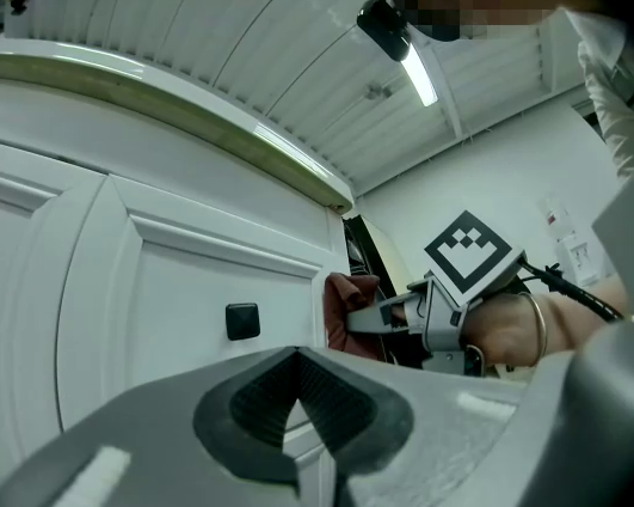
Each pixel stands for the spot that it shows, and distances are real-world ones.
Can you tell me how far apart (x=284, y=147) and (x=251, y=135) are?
0.055 m

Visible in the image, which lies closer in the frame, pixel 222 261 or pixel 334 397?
pixel 334 397

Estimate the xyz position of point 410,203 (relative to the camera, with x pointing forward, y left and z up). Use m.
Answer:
(2.442, -1.340, 0.705)

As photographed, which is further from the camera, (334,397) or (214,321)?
(214,321)

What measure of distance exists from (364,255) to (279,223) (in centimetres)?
167.5

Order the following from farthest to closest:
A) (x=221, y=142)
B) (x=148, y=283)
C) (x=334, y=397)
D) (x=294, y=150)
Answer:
(x=294, y=150) → (x=221, y=142) → (x=148, y=283) → (x=334, y=397)

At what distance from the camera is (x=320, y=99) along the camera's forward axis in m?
1.723

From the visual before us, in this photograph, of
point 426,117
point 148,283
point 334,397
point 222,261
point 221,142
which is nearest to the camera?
point 334,397

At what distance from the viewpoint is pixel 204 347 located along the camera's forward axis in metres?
0.122

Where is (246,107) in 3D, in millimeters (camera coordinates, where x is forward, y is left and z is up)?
(1658, 765, 1721)

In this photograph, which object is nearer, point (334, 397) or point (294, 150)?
point (334, 397)

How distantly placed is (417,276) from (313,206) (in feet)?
7.430

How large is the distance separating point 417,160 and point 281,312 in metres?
3.049

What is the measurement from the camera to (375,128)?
6.861 ft

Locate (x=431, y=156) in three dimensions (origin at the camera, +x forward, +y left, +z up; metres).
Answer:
(2.287, -1.705, 1.410)

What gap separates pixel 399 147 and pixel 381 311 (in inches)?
115.84

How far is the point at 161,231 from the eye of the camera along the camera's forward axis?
4.59 inches

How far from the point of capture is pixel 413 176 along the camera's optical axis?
2.504 metres

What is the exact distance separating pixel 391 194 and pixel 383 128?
0.956 meters

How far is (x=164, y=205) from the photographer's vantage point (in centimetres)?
12.2

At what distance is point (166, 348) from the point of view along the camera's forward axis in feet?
0.324

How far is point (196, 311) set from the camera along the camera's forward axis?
127 mm

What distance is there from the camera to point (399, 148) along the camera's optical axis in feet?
7.799
